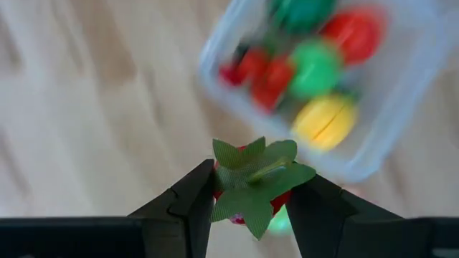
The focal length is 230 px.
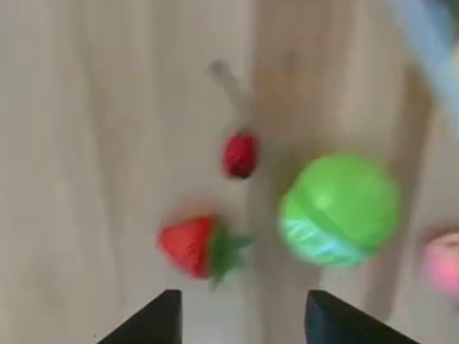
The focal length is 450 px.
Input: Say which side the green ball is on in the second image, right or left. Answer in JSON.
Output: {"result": "right"}
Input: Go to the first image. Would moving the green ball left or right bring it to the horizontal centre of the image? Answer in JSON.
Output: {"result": "left"}
